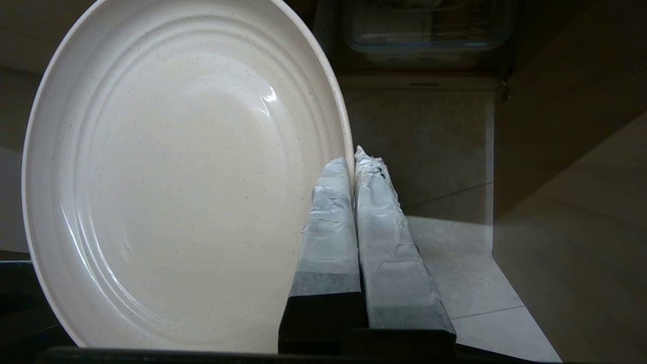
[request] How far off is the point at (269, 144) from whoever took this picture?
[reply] ~0.167 meters
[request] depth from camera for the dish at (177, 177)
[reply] ~0.182 meters
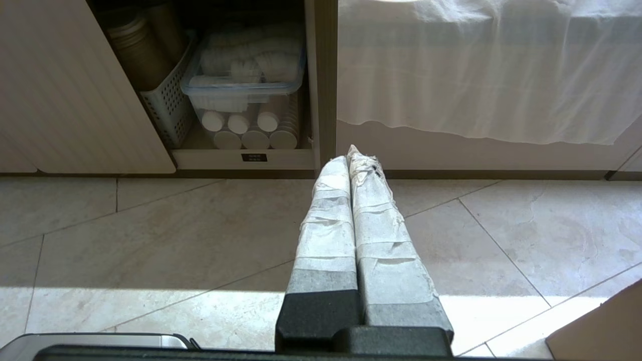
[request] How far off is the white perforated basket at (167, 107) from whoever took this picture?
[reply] ~0.861 meters
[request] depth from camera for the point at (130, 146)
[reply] ~0.845 meters
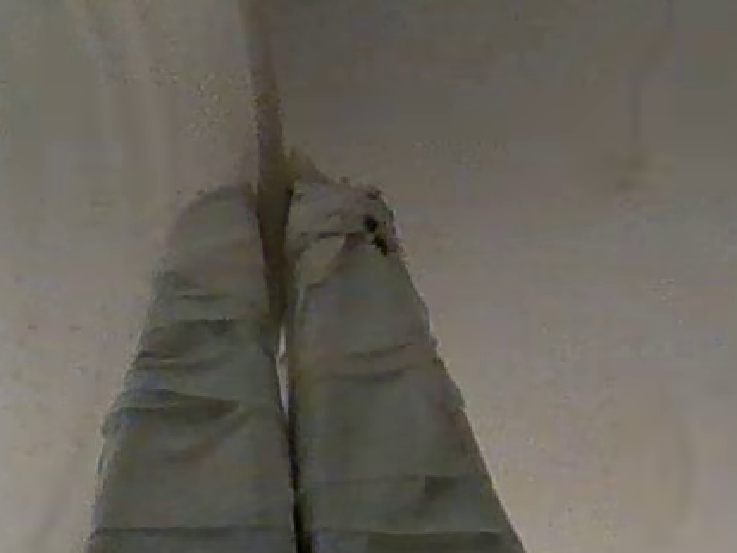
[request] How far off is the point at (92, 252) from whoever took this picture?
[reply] ~0.146 meters
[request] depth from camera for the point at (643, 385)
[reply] ~0.163 meters
